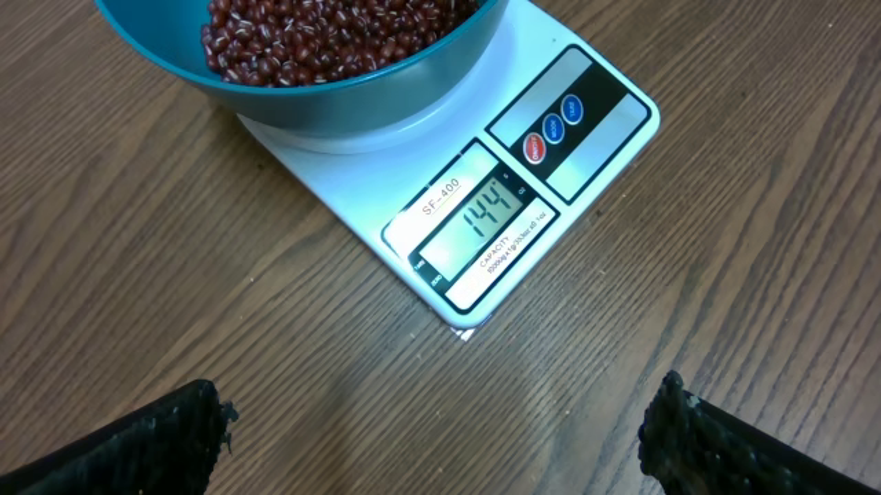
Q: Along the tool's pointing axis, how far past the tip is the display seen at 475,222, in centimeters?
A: Around 12.5 cm to go.
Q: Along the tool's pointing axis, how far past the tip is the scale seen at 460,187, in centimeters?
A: Around 13.5 cm to go.
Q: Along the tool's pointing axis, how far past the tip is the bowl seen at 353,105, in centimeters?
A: Around 9.0 cm to go.
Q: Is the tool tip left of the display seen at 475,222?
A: yes
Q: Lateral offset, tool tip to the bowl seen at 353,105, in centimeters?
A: My estimate is 3.0 cm to the left.
